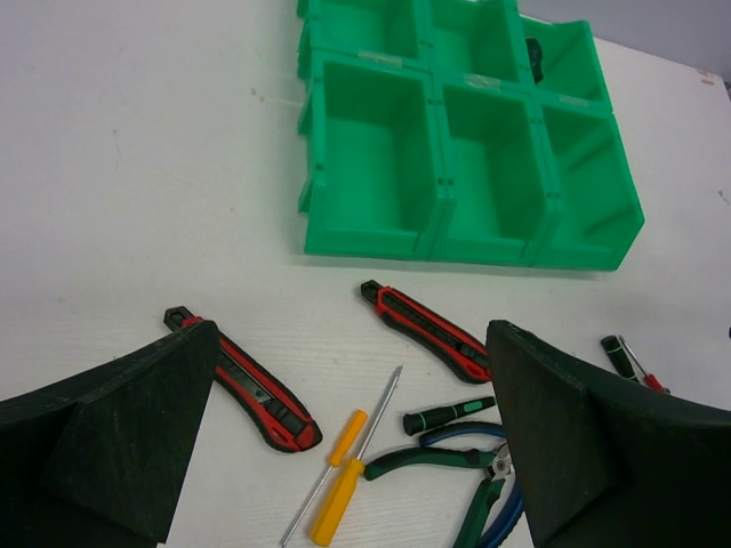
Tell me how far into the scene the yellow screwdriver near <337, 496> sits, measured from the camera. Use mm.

About 348 mm from the camera.

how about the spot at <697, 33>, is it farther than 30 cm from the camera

Yes

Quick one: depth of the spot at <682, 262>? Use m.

Maybe 0.588 m.

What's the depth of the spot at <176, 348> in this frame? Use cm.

I'd say 11.8 cm.

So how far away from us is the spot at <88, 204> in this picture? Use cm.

Looks like 36.8 cm.

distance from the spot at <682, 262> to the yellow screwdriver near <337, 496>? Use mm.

Estimated: 540 mm.

